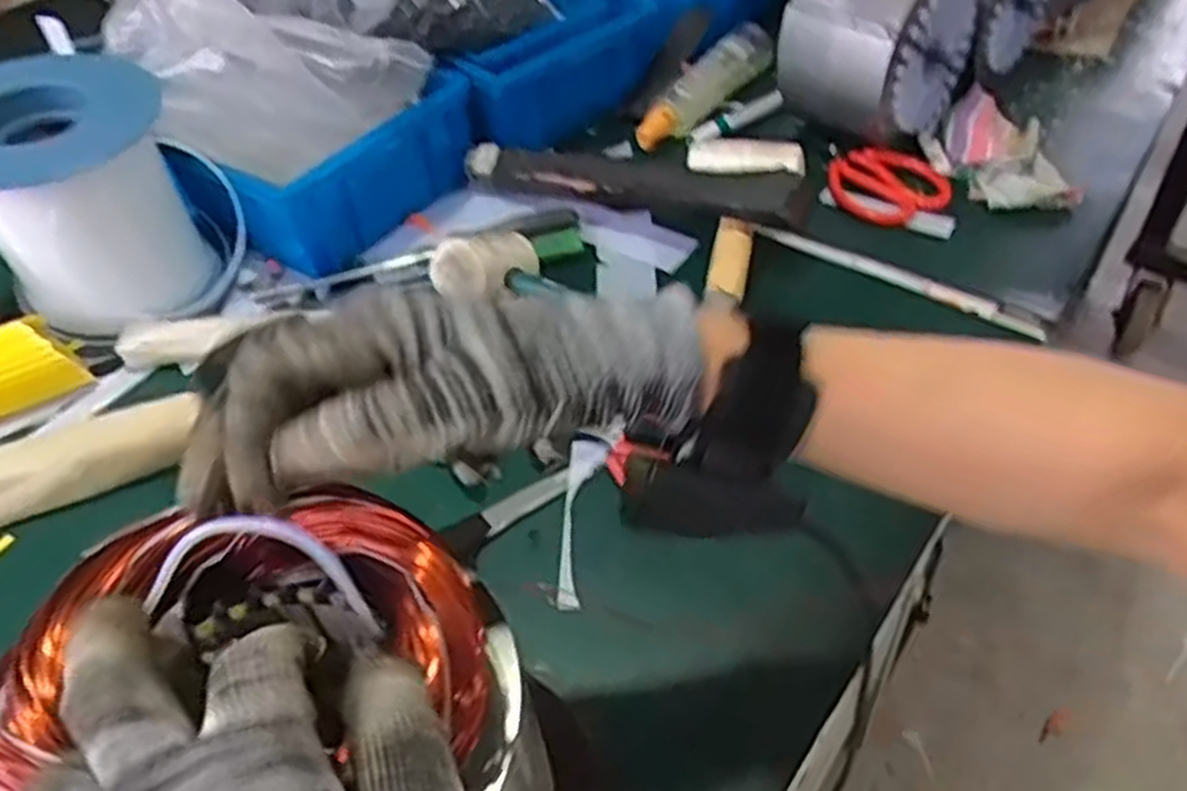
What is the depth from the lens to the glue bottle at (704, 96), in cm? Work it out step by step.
Opposite edges: (638, 144), (767, 34)
True size parallel to the image plane ≈ 15.7 cm
Size in pixels = √((767 - 638)² + (144 - 34)²) = 170 px
Focal length ≈ 880 px
Distance = focal length × true size / size in pixels = 880 × 15.7 / 170 = 81.3 cm
